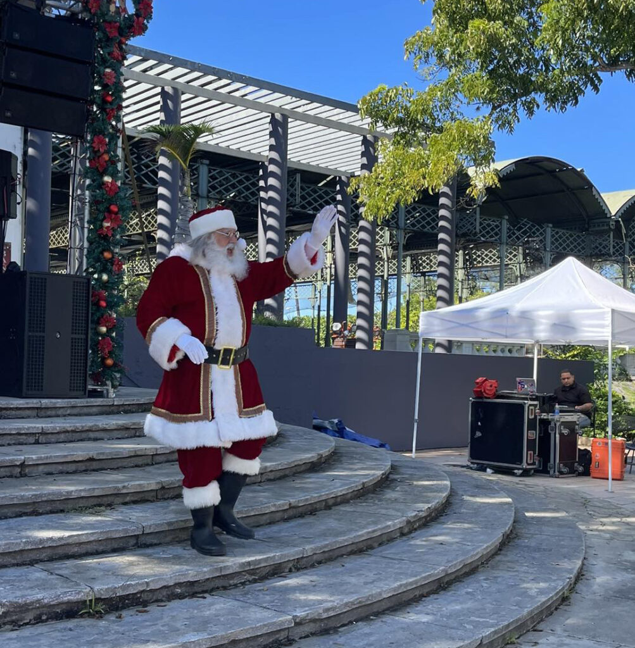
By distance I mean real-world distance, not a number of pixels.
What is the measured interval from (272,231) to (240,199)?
4.80 metres

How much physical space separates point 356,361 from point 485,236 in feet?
47.7

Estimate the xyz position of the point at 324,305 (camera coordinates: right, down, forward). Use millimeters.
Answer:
(220, -570, 25703)

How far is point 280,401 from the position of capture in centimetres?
1129

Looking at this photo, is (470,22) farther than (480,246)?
No

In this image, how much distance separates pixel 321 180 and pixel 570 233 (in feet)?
31.4

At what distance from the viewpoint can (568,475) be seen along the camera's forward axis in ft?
35.6

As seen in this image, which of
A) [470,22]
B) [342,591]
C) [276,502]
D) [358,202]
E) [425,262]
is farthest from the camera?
[425,262]

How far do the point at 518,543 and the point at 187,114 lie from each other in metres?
12.6

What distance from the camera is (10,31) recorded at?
7109mm

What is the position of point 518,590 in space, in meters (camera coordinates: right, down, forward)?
(1.15, 1.52, 4.64)

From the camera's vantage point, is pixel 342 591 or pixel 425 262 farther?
pixel 425 262

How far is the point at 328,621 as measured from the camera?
3814mm

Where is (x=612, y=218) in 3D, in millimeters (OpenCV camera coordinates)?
(9867, -3525, 27234)

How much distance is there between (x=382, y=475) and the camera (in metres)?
6.70

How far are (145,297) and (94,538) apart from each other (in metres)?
1.26

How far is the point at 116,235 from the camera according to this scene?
745cm

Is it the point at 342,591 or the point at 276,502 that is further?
the point at 276,502

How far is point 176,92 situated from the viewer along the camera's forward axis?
1445 centimetres

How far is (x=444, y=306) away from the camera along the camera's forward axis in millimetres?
19484

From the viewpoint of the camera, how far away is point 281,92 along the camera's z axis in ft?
49.9

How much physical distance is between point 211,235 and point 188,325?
53 centimetres

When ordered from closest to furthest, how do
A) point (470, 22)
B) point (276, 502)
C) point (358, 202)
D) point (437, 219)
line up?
point (276, 502)
point (470, 22)
point (358, 202)
point (437, 219)
